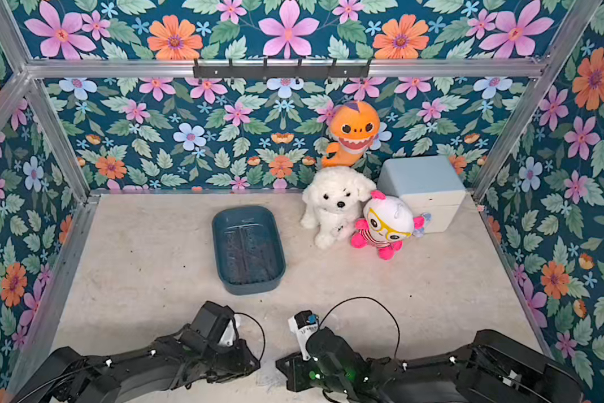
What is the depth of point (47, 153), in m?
1.090
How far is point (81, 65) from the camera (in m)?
0.960
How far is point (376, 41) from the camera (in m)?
0.921
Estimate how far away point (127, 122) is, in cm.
108.3
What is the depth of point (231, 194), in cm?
124.8
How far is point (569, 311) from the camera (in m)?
0.917
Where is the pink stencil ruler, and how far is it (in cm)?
(242, 246), 109.4 cm
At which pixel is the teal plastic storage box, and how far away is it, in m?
(248, 242), 1.119 m
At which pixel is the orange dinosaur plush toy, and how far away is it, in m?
(355, 126), 0.983 m
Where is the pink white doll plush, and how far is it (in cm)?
(387, 221), 96.5 cm
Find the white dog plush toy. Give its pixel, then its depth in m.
(333, 196), 0.981 m
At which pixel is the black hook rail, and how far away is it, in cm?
(294, 69), 93.0 cm
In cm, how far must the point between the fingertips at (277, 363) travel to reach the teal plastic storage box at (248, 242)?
34.9
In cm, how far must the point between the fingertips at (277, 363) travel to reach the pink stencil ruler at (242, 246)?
32.9
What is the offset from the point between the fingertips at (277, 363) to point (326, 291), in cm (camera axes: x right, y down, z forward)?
12.7, -13.2, 13.3
